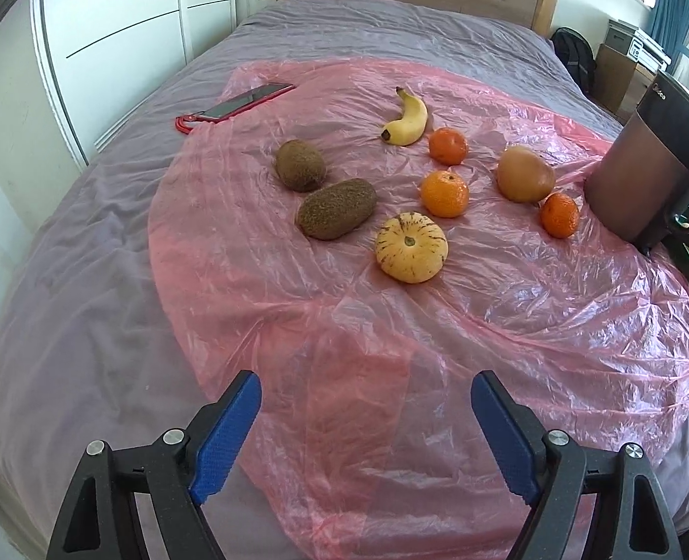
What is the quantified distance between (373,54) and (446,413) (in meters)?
0.709

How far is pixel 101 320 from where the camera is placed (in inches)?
7.52

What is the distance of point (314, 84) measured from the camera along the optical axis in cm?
41.3

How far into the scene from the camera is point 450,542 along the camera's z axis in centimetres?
10.7

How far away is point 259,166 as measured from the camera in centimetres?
28.7

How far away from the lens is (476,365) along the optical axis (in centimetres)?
16.9

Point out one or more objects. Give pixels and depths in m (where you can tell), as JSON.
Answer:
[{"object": "apple", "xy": [525, 174], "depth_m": 0.259}, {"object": "banana", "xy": [408, 117], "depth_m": 0.331}, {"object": "red cable", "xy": [183, 124]}, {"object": "striped yellow melon", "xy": [411, 247], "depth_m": 0.209}, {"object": "pink plastic sheet", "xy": [362, 334], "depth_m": 0.182}]

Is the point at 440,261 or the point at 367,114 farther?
the point at 367,114

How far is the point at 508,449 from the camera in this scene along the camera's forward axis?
6.9 cm

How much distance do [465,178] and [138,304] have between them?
32.8 centimetres

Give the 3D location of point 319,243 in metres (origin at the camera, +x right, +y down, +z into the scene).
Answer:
(-0.019, -0.028, 0.234)

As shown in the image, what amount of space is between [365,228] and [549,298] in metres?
0.166

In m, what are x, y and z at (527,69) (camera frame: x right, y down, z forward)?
(0.593, -0.717, 0.700)

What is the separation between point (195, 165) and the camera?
0.938 feet

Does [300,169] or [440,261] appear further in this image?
[300,169]

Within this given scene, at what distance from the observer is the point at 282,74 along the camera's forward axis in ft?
1.526

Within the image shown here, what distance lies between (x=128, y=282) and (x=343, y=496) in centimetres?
22.7

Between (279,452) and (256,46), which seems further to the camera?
(256,46)
